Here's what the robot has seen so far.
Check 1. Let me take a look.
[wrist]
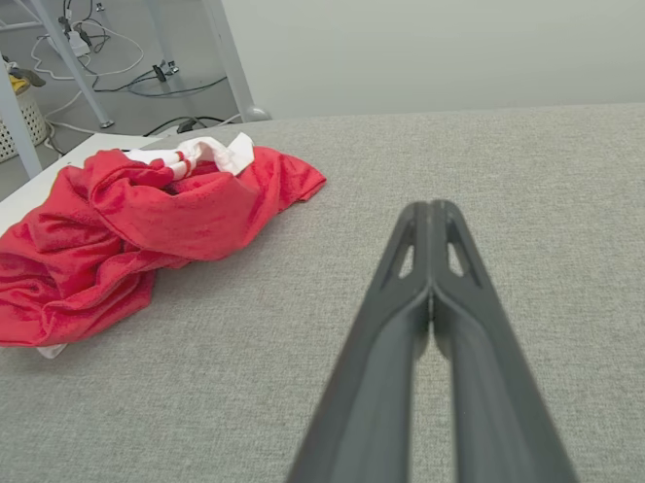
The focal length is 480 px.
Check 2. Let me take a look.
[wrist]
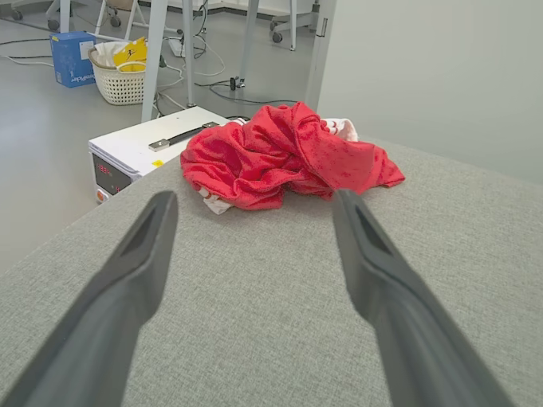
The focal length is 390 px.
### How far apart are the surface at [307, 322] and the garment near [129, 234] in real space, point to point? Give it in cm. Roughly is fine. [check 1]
Approx. 11 centimetres

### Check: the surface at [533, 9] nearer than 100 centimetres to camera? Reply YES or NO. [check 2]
YES

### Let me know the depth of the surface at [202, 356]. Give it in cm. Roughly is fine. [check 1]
Approx. 29 centimetres

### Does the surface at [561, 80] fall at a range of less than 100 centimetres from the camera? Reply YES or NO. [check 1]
YES

